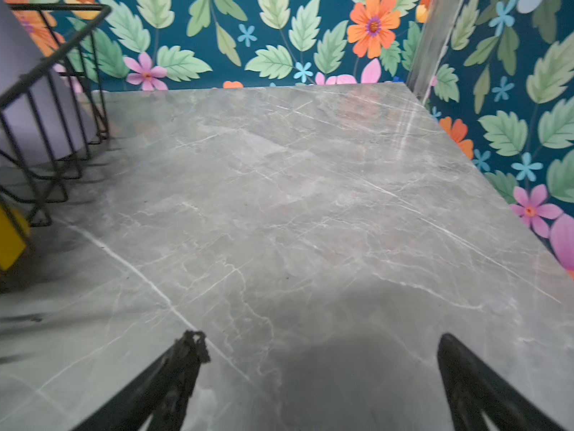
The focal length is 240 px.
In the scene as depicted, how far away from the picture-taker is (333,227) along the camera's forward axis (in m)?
0.221

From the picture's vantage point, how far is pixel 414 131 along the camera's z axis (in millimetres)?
310

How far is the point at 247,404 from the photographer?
0.485 ft

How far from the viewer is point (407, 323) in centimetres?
16.6

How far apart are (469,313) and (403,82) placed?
16.65 inches

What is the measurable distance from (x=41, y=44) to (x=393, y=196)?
52.3 cm

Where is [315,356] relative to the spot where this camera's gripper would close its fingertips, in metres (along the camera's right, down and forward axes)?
(0.009, 0.038, 0.064)

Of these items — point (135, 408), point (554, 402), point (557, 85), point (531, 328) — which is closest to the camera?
point (135, 408)

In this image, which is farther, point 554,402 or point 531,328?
point 531,328

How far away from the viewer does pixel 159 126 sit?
0.331 m

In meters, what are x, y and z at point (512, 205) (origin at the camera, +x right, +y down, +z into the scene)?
(0.298, -0.012, 0.286)

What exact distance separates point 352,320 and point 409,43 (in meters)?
0.451

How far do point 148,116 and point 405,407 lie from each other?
401 millimetres

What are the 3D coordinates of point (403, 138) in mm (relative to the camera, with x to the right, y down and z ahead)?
(156, -97, 303)

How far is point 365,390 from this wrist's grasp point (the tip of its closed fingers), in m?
0.082

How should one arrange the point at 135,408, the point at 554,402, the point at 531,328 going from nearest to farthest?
the point at 135,408 < the point at 554,402 < the point at 531,328

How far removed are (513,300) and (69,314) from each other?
1.066 feet

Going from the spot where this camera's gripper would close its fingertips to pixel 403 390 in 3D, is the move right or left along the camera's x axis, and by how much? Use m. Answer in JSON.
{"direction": "right", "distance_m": 0.061}

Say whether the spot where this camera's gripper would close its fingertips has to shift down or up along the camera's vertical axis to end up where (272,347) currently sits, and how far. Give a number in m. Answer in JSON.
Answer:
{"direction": "down", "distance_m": 0.034}

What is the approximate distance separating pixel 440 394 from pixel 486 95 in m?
0.364

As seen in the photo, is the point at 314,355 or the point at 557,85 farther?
the point at 557,85

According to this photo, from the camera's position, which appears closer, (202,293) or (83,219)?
(202,293)

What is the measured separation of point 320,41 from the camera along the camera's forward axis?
38.9 cm

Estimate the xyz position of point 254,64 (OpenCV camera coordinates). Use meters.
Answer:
(-0.053, -0.239, 0.409)

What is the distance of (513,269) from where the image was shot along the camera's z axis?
185 mm

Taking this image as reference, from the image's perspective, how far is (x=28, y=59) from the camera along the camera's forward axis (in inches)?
8.61

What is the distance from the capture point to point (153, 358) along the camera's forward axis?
0.547ft
